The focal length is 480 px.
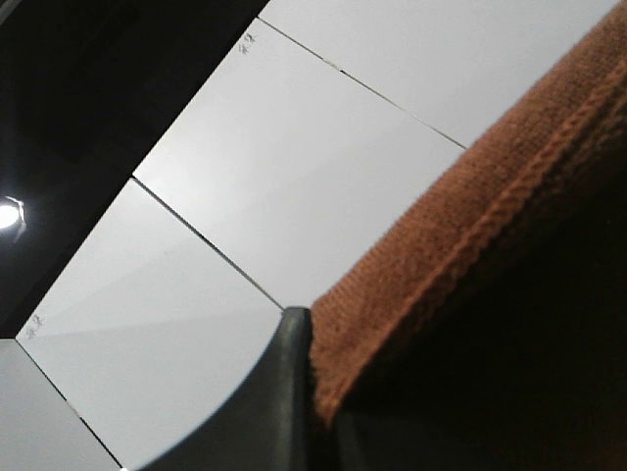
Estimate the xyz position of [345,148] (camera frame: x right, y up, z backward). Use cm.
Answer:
(6.0, 11.7, -86.1)

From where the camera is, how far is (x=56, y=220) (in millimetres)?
3274

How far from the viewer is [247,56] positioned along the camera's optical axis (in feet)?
3.176

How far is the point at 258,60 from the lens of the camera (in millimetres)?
958

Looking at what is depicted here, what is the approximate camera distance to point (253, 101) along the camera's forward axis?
93.9cm

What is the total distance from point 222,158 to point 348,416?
0.884 m

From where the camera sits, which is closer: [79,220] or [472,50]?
[472,50]

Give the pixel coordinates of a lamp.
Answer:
(8, 212)

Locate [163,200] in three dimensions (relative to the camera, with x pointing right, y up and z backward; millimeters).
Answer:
(-291, 26, -949)

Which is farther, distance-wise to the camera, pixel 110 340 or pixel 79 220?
pixel 79 220

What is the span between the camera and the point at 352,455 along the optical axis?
0.062 m

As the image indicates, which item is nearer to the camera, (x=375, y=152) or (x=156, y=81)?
(x=375, y=152)

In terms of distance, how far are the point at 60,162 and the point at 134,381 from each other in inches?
111.85

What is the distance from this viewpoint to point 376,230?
2.649 ft

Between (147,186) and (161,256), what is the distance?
5.89 inches

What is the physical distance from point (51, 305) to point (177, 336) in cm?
29.5

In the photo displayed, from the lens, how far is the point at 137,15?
10.689ft

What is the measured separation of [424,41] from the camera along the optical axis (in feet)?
2.861
